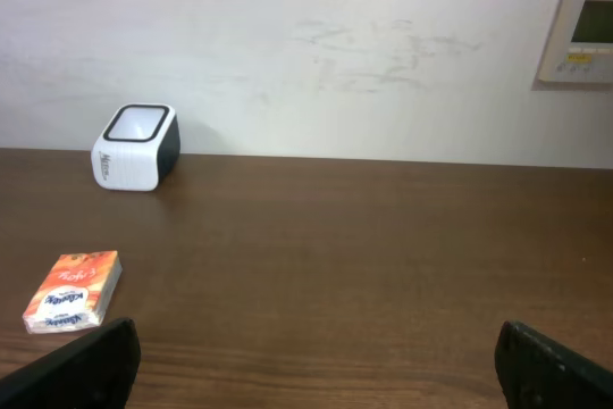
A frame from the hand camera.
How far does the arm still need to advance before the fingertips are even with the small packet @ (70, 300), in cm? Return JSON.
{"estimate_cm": 15.8}
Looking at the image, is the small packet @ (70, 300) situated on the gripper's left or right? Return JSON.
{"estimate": "left"}
